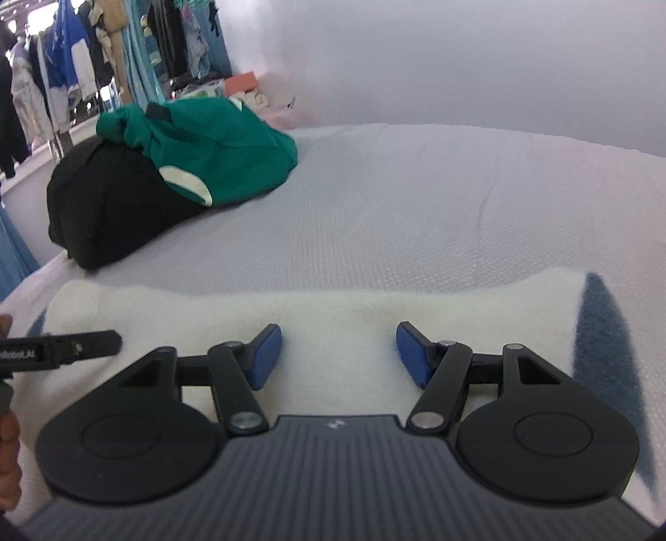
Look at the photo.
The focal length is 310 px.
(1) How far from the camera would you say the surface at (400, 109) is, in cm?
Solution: 145.4cm
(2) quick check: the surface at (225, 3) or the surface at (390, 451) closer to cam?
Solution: the surface at (390, 451)
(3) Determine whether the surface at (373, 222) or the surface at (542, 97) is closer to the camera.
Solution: the surface at (373, 222)
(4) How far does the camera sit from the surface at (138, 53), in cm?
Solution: 100.6cm
